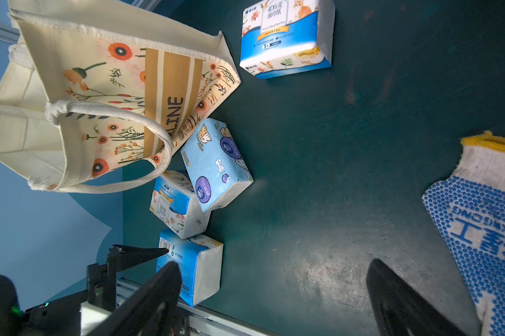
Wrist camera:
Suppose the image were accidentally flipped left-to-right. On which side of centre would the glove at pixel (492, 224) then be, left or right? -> Left
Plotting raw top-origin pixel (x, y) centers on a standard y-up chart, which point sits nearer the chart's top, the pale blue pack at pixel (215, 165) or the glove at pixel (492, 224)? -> The glove
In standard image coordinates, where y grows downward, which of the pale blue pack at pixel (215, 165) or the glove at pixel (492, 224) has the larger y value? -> The glove
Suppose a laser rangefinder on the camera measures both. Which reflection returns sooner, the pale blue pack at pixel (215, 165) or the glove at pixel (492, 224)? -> The glove
